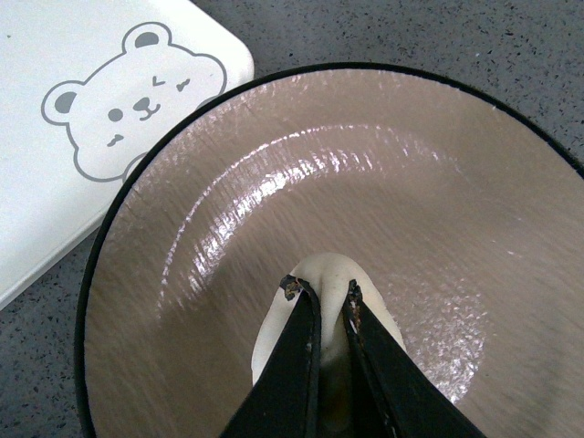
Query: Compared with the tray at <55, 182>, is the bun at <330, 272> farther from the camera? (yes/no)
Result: No
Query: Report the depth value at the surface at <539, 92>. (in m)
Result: 0.219 metres
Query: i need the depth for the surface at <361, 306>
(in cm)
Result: 8.3 centimetres
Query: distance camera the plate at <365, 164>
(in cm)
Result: 17.9 centimetres
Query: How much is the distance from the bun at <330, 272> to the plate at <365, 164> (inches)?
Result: 4.0 inches
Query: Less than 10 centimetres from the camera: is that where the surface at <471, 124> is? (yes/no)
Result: No
